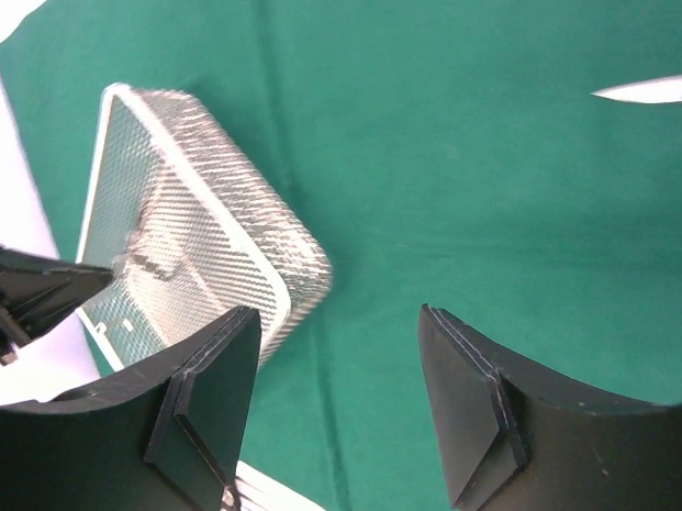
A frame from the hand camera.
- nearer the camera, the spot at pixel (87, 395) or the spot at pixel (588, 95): The spot at pixel (87, 395)
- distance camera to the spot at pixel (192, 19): 14.4 in
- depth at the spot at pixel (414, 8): 10.0 in
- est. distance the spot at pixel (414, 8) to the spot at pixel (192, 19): 8.3 in
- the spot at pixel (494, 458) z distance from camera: 3.0 in
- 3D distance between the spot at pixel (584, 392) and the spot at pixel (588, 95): 7.7 in
